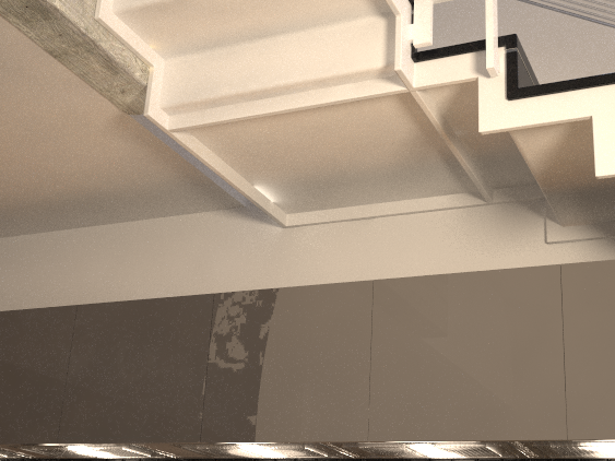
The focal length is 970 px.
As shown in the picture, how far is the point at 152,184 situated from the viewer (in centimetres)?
378

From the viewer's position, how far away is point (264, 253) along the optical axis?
383 cm

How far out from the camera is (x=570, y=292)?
289 centimetres

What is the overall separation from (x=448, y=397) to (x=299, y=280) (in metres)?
0.96

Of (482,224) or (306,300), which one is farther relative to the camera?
(482,224)

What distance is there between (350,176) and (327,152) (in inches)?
8.2

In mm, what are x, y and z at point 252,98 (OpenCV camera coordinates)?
(-167, -402, 2952)

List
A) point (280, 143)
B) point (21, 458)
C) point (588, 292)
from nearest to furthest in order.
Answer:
point (588, 292) < point (280, 143) < point (21, 458)

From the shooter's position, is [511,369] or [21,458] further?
[21,458]

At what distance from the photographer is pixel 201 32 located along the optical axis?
9.62 feet

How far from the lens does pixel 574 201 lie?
3.12 meters

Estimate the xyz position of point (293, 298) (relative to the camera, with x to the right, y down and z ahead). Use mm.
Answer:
(-49, 232, 3284)

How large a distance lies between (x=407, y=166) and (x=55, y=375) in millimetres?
1520

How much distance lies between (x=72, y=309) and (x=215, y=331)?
0.65 meters

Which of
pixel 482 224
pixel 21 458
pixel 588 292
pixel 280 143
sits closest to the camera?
pixel 588 292

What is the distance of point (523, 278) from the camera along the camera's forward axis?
297cm

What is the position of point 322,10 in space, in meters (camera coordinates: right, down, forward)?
(0.04, -0.63, 2.79)

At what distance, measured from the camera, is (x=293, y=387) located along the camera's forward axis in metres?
3.17

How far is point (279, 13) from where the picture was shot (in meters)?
2.82

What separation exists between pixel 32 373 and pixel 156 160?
94 centimetres

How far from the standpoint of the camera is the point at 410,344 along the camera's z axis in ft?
10.0

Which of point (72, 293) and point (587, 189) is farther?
point (72, 293)

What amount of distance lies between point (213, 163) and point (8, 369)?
119 centimetres
